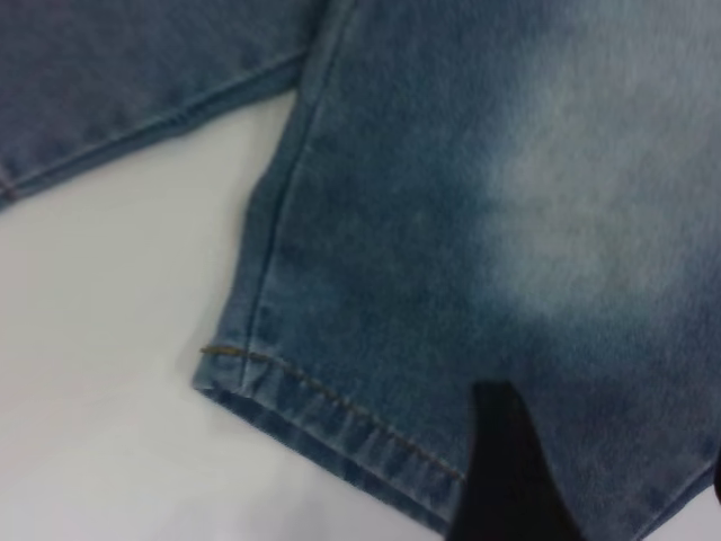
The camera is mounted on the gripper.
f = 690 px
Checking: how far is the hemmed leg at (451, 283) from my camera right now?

262 mm

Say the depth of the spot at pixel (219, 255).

264 mm

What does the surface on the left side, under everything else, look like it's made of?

Smooth white material, hard to tell exactly

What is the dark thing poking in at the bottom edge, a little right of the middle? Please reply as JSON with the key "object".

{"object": "gripper finger"}

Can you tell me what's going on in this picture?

A close-up shows faded blue denim with stitched hems lying on a white surface, with a dark gripper finger reaching in from the bottom.

